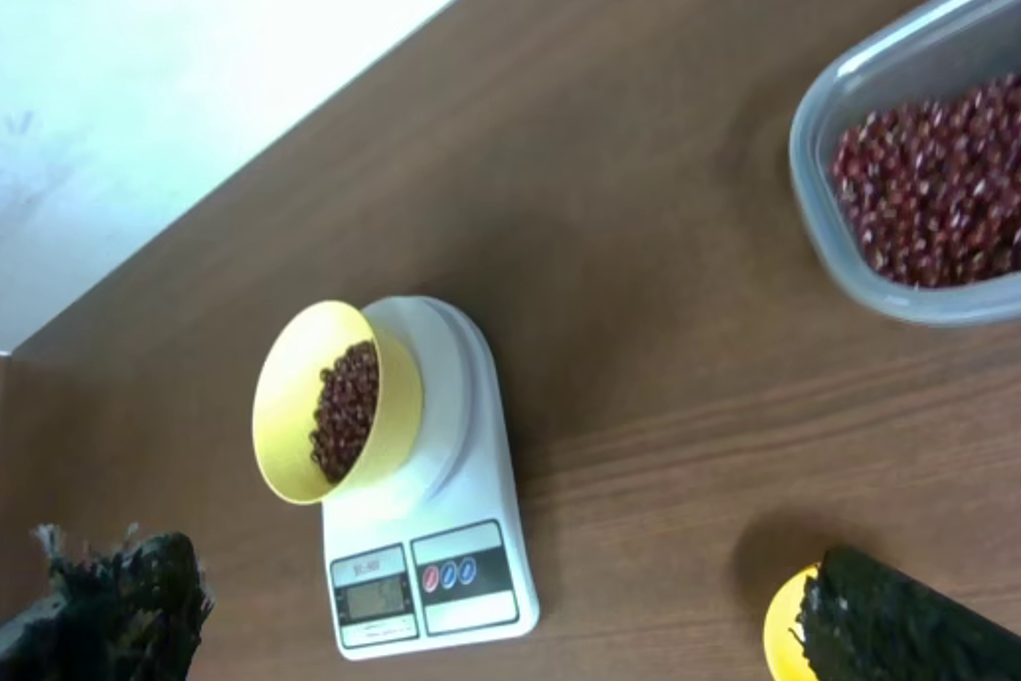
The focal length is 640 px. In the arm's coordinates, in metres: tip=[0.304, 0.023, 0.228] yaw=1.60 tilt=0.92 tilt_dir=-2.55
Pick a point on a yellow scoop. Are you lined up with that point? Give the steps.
Yellow scoop: pixel (783, 650)
Going straight down, the gripper lands at: (824, 554)
Offset right in the picture: about -0.018 m
Offset up in the picture: about -0.038 m
Picture right, in the arm's axes = (cos(yaw), sin(yaw)) = (cos(1.60), sin(1.60)) = (-0.029, 1.000)
Picture up, in the arm's axes = (-sin(yaw), cos(yaw)) = (-1.000, -0.029)
Move = offset right * picture right + offset up * picture up = -0.018 * (-0.029, 1.000) + (-0.038) * (-1.000, -0.029) = (0.039, -0.017) m
Goal = tip + move = (0.304, 0.023) + (0.039, -0.017) = (0.343, 0.006) m
Distance to move = sqrt(0.039^2 + (-0.017)^2) = 0.043 m
Lined up (within 0.02 m)? 0.043 >= 0.02, so no
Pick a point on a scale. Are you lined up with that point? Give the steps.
Scale: pixel (427, 567)
Going straight down, the gripper lands at: (824, 554)
Offset right in the picture: about -0.214 m
Offset up in the picture: about -0.010 m
Picture right, in the arm's axes = (cos(yaw), sin(yaw)) = (cos(1.60), sin(1.60)) = (-0.029, 1.000)
Picture up, in the arm's axes = (-sin(yaw), cos(yaw)) = (-1.000, -0.029)
Move = offset right * picture right + offset up * picture up = -0.214 * (-0.029, 1.000) + (-0.010) * (-1.000, -0.029) = (0.016, -0.214) m
Goal = tip + move = (0.304, 0.023) + (0.016, -0.214) = (0.320, -0.191) m
Distance to move = sqrt(0.016^2 + (-0.214)^2) = 0.215 m
Lined up (within 0.02 m)? 0.215 >= 0.02, so no
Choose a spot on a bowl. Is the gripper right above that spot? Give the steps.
Bowl: pixel (330, 326)
Going straight down, the gripper lands at: (824, 554)
Offset right in the picture: about -0.258 m
Offset up in the picture: about 0.135 m
Picture right, in the arm's axes = (cos(yaw), sin(yaw)) = (cos(1.60), sin(1.60)) = (-0.029, 1.000)
Picture up, in the arm's axes = (-sin(yaw), cos(yaw)) = (-1.000, -0.029)
Move = offset right * picture right + offset up * picture up = -0.258 * (-0.029, 1.000) + 0.135 * (-1.000, -0.029) = (-0.128, -0.262) m
Goal = tip + move = (0.304, 0.023) + (-0.128, -0.262) = (0.176, -0.239) m
Distance to move = sqrt((-0.128)^2 + (-0.262)^2) = 0.292 m
Lined up (within 0.02 m)? 0.292 >= 0.02, so no
